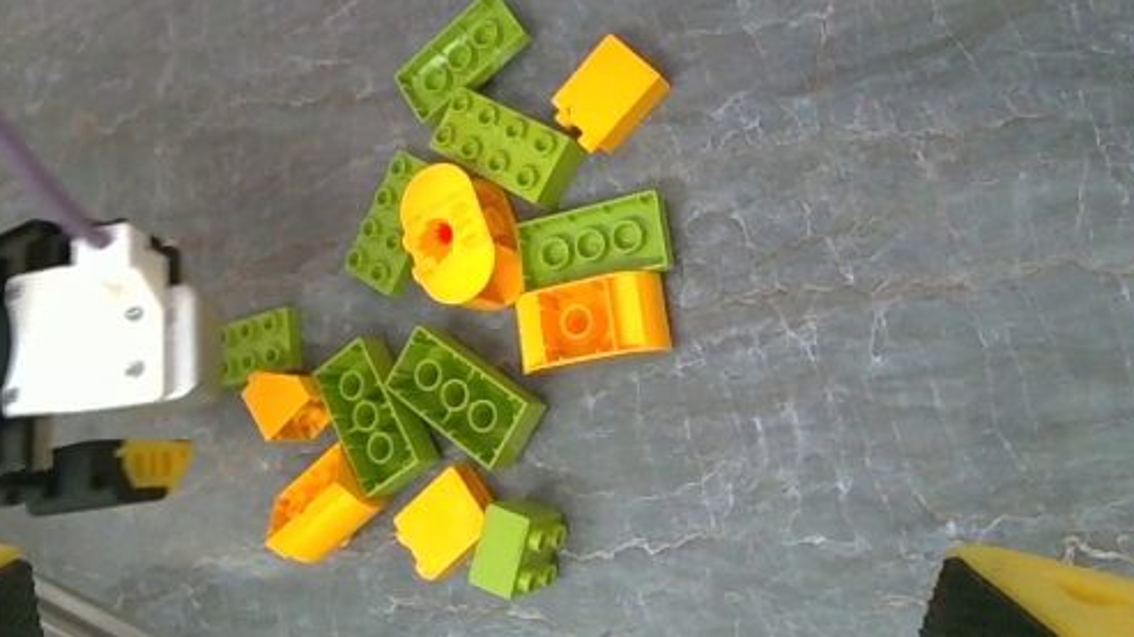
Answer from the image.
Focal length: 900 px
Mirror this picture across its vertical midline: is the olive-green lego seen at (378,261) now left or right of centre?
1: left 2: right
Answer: 2
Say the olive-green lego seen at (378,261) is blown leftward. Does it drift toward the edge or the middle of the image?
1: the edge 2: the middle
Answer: 1
